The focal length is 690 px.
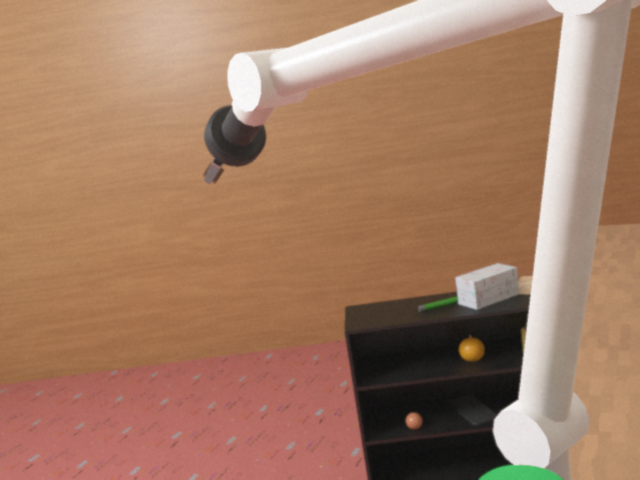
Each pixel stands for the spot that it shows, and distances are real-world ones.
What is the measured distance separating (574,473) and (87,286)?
3284 mm

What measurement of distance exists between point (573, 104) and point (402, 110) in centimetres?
294.2

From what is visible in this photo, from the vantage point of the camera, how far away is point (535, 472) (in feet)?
1.819

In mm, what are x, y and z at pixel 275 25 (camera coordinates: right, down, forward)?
(-215, -1036, 3347)

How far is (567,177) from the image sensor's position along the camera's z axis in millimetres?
543

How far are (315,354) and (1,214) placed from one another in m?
1.796

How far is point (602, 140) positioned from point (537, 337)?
179 millimetres

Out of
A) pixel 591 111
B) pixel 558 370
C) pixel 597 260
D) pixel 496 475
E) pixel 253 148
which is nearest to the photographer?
pixel 591 111

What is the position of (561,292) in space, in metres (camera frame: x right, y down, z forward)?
(0.201, 0.044, 0.577)

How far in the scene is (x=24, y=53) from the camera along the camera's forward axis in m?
3.434

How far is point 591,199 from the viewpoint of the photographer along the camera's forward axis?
54.7 cm

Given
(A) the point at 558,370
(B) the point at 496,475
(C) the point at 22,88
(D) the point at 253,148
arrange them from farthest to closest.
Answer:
(C) the point at 22,88, (D) the point at 253,148, (A) the point at 558,370, (B) the point at 496,475

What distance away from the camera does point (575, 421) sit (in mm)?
639

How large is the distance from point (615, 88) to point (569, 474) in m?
0.360

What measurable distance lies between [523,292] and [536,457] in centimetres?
114.2

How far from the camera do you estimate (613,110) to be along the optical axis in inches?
20.74

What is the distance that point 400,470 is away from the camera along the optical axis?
184.7 centimetres

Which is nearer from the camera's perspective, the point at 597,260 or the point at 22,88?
the point at 597,260

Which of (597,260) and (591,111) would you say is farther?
(597,260)

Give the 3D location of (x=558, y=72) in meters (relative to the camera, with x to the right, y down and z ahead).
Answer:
(0.183, -0.128, 0.531)

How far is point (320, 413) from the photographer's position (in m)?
2.908

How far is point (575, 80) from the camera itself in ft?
1.693
